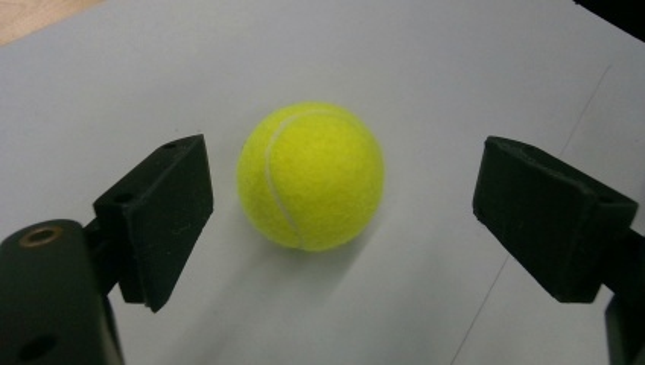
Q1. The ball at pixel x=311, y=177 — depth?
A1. 4.8 in

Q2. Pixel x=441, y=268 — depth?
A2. 7.0 in

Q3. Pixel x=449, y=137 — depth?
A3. 8.6 in

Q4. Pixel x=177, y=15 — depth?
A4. 8.8 in

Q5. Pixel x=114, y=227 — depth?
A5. 2.6 in

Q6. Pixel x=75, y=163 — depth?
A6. 6.6 in

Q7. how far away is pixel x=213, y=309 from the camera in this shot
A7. 5.9 in

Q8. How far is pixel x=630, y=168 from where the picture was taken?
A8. 9.3 in

